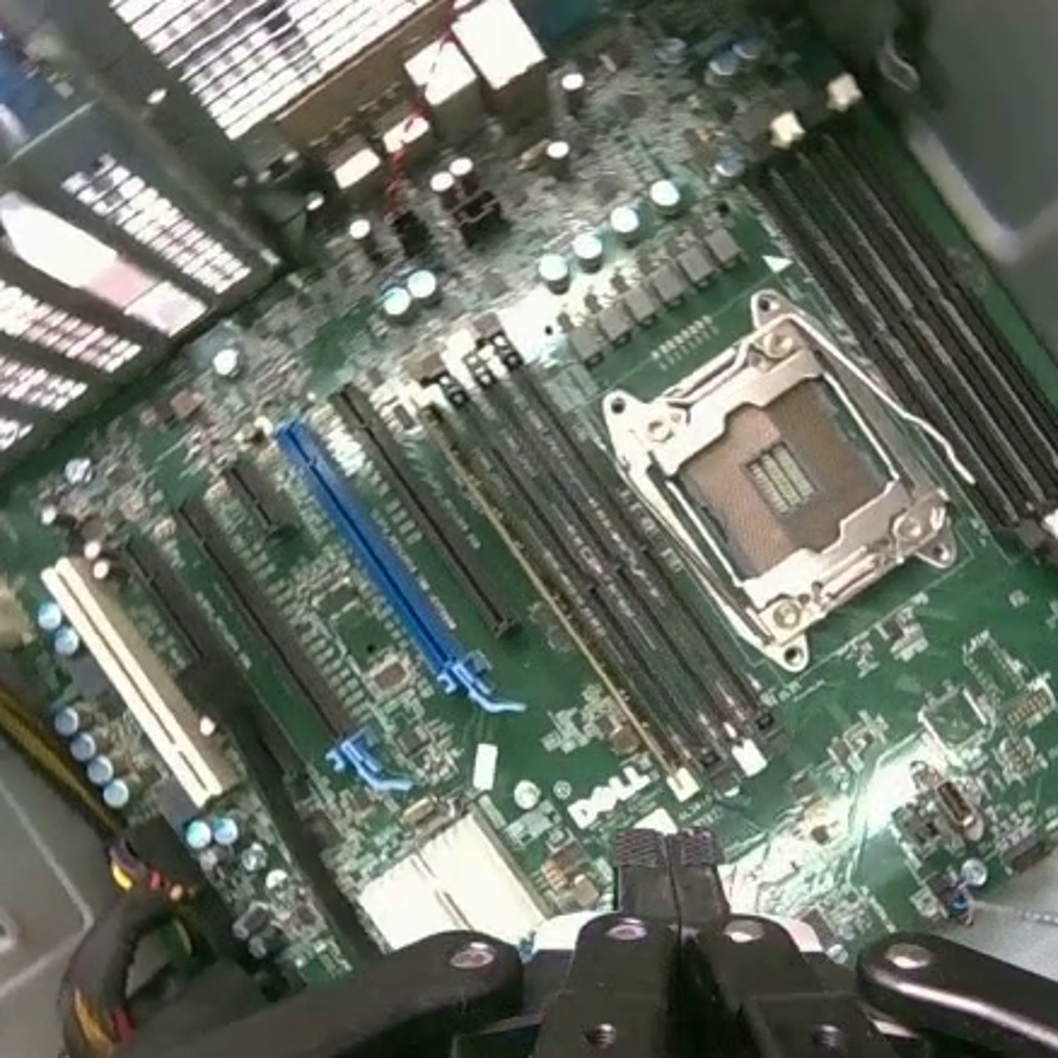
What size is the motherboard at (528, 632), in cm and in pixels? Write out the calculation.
Physical size ≈ 31.0 cm
Edges: (195, 857), (1010, 307)
Apparent size = √((1010 − 195)² + (857 − 307)²) = 983 px
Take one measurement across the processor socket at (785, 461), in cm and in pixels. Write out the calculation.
Physical size ≈ 8.4 cm
Edges: (714, 361), (871, 584)
Apparent size = √((871 − 714)² + (584 − 361)²) = 273 px
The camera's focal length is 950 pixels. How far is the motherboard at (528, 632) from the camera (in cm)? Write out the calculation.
Depth = focal length × physical size ÷ apparent size = 950 × 31.0 ÷ 983 = 30.0 cm
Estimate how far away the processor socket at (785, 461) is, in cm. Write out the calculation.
Depth = focal length × physical size ÷ apparent size = 950 × 8.4 ÷ 273 = 29.2 cm
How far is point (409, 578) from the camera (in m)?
0.296
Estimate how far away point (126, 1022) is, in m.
0.234
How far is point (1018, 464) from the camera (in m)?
0.294
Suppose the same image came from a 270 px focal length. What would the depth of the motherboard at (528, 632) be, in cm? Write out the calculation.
Depth = focal length × physical size ÷ apparent size = 270 × 31.0 ÷ 983 = 8.5 cm
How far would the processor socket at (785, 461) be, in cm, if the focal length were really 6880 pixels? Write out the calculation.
Depth = focal length × physical size ÷ apparent size = 6880 × 8.4 ÷ 273 = 211.7 cm
